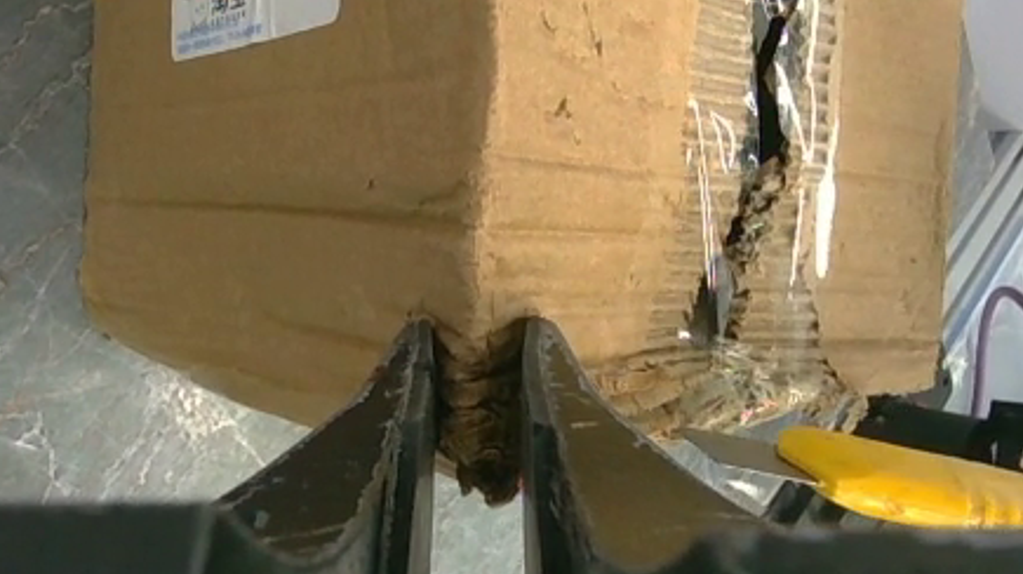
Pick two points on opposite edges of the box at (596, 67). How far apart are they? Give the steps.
Real size ≈ 22.1 cm
Edges: (94, 52), (954, 78)
Size in pixels = √((954 − 94)² + (78 − 52)²) = 860 px
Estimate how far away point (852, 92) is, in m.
0.195
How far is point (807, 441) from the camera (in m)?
0.161
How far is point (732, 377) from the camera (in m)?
0.175
